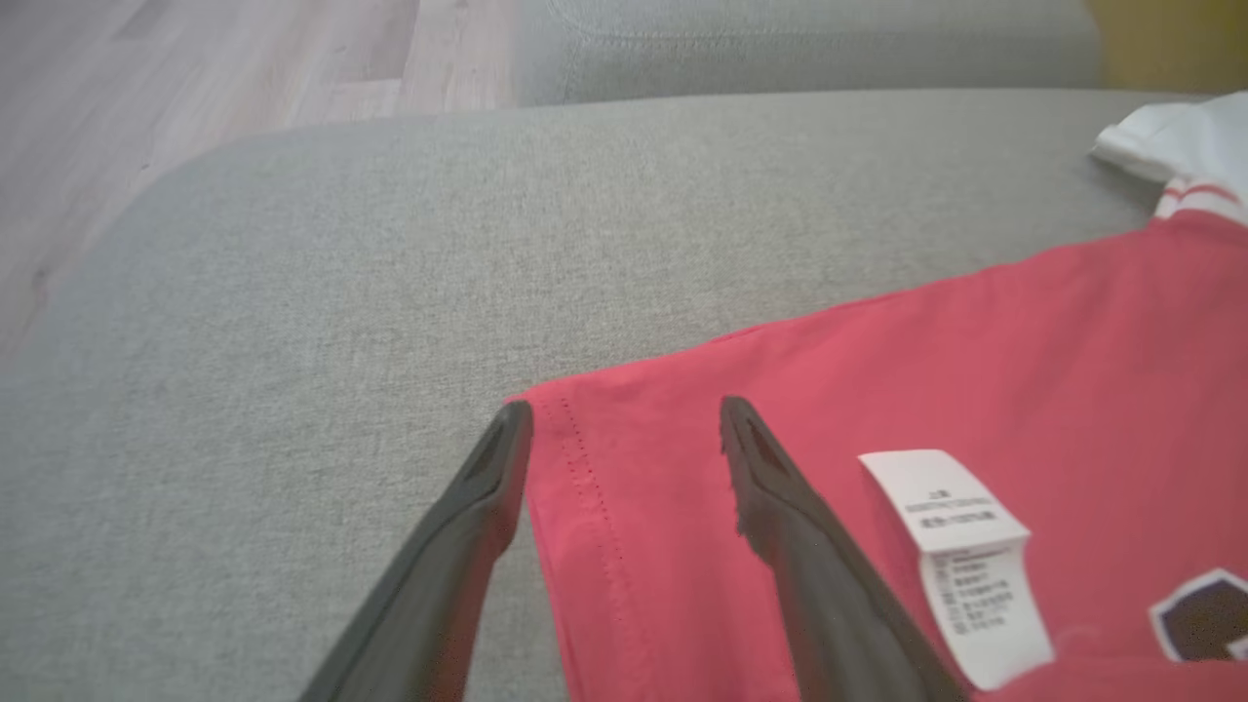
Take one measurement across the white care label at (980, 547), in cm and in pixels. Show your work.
True size: about 2.7 cm
Endpoints: (921, 575), (1024, 527)
Size in pixels = sqrt((1024 - 921)^2 + (575 - 527)^2) = 114 px
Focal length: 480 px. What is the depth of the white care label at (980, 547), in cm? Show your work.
Depth = focal length * true size / size in pixels = 480 * 2.7 / 114 = 11.4 cm
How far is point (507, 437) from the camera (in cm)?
9.1
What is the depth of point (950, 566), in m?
0.11
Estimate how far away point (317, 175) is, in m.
0.22
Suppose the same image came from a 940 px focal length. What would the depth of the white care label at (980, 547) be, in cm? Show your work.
Depth = focal length * true size / size in pixels = 940 * 2.7 / 114 = 22.3 cm
